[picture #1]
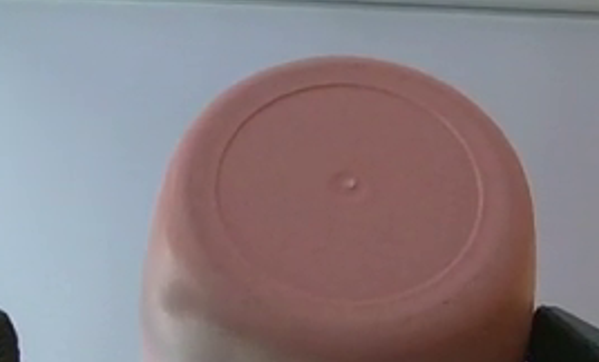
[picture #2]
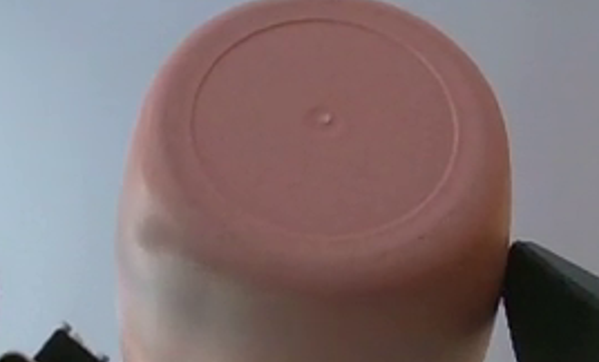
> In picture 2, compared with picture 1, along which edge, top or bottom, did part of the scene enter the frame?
bottom
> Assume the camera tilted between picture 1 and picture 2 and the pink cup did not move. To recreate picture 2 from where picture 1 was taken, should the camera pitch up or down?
down
